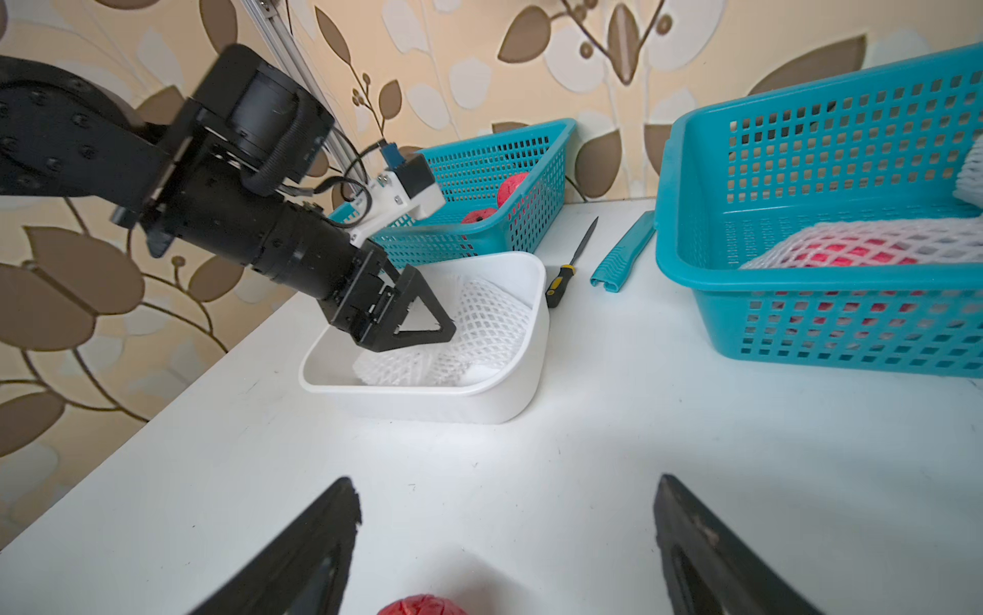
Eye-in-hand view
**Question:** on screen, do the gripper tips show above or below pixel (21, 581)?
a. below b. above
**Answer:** b.

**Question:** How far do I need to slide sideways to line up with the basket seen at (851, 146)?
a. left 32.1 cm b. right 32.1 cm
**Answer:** b.

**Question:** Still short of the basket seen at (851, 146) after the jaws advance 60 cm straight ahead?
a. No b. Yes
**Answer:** a.

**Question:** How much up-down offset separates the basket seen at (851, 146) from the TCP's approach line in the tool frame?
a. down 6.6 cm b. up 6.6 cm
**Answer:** b.

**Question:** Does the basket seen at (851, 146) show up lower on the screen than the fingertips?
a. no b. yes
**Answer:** a.

